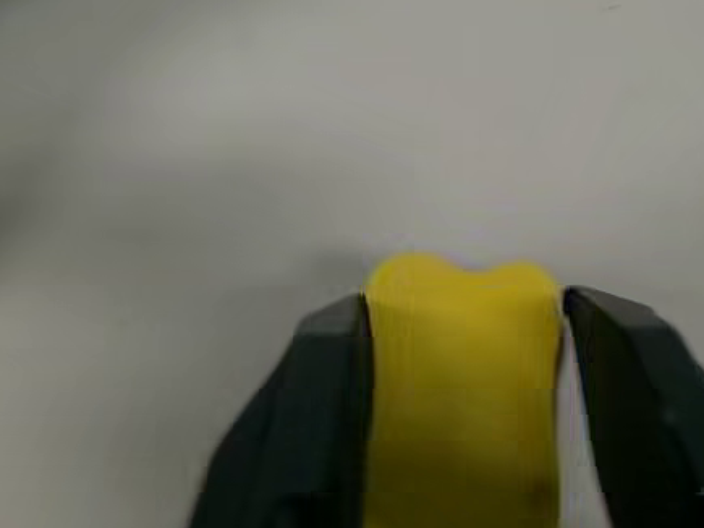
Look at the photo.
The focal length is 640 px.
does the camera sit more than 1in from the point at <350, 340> yep
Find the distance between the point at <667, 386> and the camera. 6.8cm
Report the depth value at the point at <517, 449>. 9.1cm
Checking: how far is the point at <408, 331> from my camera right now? 10.1cm
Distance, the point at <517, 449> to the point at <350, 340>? 3.3cm
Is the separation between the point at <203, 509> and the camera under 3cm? nope
